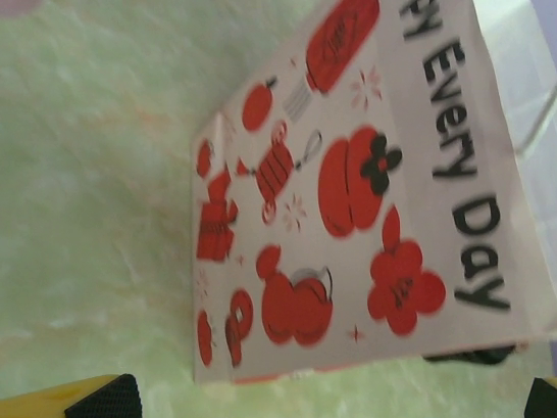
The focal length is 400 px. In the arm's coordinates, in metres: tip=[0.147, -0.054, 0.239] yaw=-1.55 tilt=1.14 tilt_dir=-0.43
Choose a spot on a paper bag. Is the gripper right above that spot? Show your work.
Paper bag: at (367, 194)
Where the gripper would land: (76, 404)
Offset right in the image ≈ 0.057 m
Offset up in the image ≈ 0.091 m
Image right, in the arm's axes = (cos(yaw), sin(yaw)) = (cos(-1.55), sin(-1.55)) = (0.021, -1.000)
Image up, in the arm's axes = (-sin(yaw), cos(yaw)) = (1.000, 0.021)
Move = offset right × image right + offset up × image up = 0.057 × (0.021, -1.000) + 0.091 × (1.000, 0.021) = (0.092, -0.055) m
New position = tip + move = (0.147, -0.054) + (0.092, -0.055) = (0.239, -0.109) m
Length of the move = √(0.092² + (-0.055)²) = 0.107 m
Lined up (within 0.02 m)? 0.107 ≥ 0.02, so no
